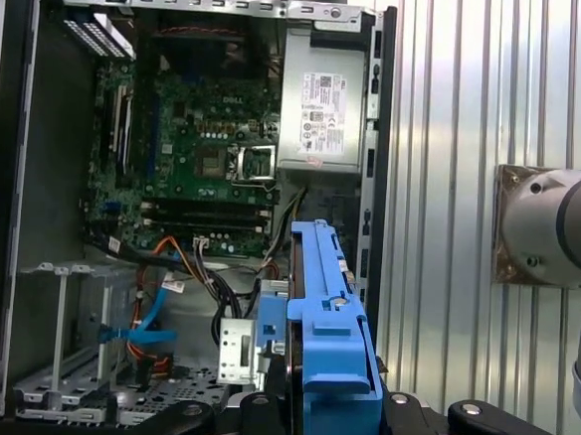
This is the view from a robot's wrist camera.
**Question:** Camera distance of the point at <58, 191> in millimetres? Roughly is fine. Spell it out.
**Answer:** Four hundred thirty-seven millimetres.

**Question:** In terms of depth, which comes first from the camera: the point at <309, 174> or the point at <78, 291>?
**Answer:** The point at <309, 174>.

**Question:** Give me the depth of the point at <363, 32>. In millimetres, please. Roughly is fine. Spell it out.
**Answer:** Three hundred sixty-five millimetres.

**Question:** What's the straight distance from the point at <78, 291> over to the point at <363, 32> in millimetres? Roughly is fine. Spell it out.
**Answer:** Four hundred sixty-four millimetres.

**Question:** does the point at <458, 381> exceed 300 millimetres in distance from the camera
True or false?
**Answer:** True.

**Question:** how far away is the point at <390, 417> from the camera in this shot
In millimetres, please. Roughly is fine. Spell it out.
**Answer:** One hundred one millimetres.

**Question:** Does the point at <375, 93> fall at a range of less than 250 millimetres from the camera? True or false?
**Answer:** False.

